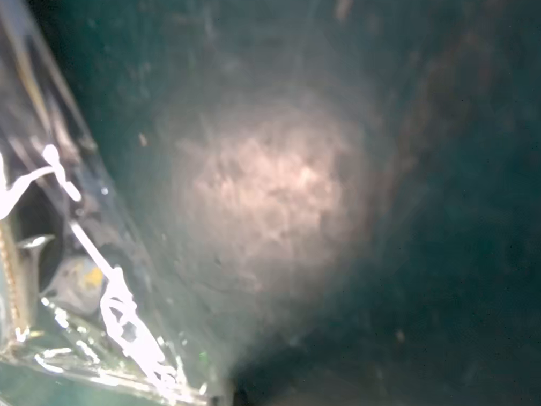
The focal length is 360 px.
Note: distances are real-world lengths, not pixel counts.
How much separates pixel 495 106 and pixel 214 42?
0.033 metres

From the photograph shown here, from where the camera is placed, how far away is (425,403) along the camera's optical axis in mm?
65

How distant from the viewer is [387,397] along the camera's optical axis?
6.8cm

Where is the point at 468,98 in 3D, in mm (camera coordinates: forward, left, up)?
(43, -21, 10)

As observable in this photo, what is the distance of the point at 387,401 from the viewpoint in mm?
69

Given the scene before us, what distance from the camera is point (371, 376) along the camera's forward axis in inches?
2.65

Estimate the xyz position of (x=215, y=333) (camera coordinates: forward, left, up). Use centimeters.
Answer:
(8.2, 1.3, -2.8)

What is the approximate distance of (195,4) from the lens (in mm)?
47

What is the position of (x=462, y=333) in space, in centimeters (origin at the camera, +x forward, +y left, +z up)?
(5.6, -2.7, -1.8)

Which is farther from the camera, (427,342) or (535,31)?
(427,342)

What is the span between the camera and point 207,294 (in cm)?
7.6

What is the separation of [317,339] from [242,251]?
0.83 inches

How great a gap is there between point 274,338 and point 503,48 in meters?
0.057

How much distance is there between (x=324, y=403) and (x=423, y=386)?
0.072ft

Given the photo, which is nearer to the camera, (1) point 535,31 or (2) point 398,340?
(1) point 535,31

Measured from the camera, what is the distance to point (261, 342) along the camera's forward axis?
0.249ft

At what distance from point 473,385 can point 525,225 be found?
2.7cm

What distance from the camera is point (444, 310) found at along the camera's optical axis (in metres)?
0.056

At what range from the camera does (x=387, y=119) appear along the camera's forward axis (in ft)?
0.154
